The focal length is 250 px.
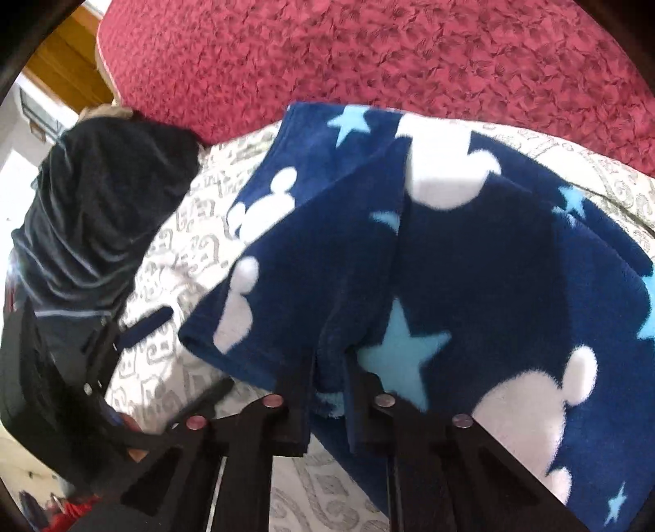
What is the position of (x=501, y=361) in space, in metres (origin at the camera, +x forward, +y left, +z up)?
(0.098, -0.085, -0.037)

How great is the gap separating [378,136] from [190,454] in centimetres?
22.1

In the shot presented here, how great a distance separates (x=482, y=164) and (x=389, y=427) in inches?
6.34

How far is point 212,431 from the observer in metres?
0.066

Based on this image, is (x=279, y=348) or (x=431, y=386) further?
(x=279, y=348)

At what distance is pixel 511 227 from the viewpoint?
113 millimetres

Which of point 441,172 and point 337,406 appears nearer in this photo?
point 337,406

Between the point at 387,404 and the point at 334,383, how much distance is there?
0.041 m

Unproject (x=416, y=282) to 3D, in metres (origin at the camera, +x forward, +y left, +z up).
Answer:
(0.129, -0.047, 0.002)

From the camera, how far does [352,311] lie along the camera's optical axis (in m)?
0.126

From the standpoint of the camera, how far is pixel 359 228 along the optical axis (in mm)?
146

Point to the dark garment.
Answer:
(102, 229)

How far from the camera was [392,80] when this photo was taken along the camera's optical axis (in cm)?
16.2

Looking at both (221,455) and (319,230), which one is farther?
(319,230)

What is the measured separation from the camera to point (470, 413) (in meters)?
0.096

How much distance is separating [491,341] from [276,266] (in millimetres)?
132

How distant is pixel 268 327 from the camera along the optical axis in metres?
0.147

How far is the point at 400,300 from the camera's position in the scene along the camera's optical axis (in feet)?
0.424
